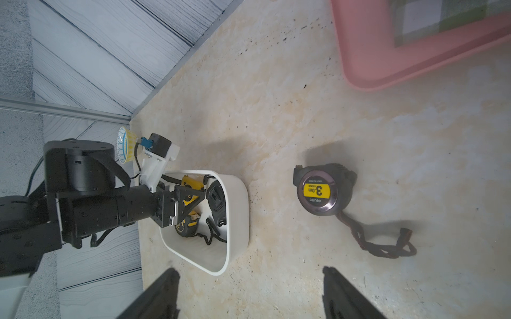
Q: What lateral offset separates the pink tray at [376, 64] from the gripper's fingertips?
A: 13.8 centimetres right
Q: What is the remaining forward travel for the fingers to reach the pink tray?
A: Approximately 16.7 centimetres
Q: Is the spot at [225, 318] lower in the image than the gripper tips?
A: Yes
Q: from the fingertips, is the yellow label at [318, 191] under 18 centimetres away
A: Yes
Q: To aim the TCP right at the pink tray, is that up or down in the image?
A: Up
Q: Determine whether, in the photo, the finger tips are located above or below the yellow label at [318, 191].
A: Below
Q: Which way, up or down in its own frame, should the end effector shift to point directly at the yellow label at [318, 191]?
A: Down
